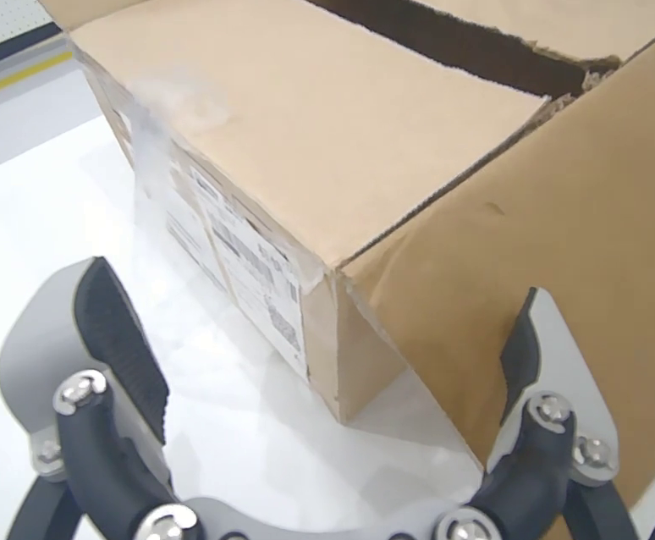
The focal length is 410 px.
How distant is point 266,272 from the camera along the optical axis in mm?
175

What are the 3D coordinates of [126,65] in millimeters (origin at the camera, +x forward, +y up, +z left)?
(197, 103, 101)

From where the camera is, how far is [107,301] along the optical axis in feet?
0.319

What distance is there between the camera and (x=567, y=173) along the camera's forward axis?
0.144 meters

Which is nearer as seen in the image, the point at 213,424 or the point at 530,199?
the point at 530,199

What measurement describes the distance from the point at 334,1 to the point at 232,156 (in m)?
0.226

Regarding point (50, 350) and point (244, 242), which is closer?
point (50, 350)

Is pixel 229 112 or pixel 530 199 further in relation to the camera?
pixel 229 112

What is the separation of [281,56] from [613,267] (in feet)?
0.548

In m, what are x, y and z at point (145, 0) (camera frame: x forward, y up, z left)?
(0.241, 0.168, 0.113)

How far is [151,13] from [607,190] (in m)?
0.256

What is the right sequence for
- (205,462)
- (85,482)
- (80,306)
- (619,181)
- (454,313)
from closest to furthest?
1. (85,482)
2. (80,306)
3. (454,313)
4. (619,181)
5. (205,462)

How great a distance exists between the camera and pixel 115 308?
100 millimetres

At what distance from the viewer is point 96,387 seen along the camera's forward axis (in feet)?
0.252

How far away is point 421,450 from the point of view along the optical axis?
0.239 metres

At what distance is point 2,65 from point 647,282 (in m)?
2.552

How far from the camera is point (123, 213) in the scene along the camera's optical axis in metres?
0.361

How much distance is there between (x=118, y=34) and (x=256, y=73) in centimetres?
9.9

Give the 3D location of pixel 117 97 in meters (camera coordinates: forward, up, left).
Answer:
(0.209, 0.092, 0.112)

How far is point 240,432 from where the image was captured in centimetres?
24.9

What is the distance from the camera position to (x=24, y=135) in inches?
60.34

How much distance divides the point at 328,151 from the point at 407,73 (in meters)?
0.060

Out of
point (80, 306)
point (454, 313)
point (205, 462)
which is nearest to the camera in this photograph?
point (80, 306)
